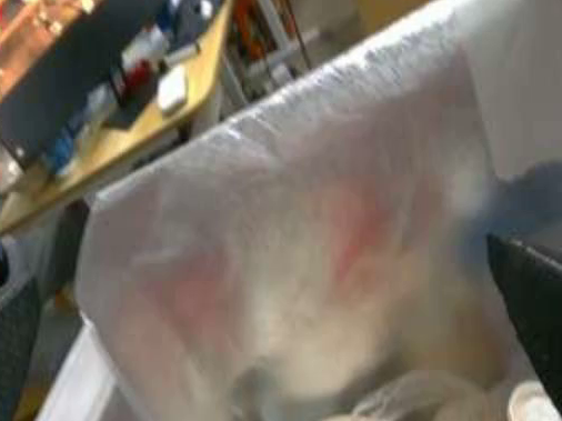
pixel <98, 136> depth estimate	1.40 m
pixel <166, 108> depth	1.23 m
pixel <183, 42> distance to camera	1.46 m
camera depth of pixel <117, 77>	1.45 m
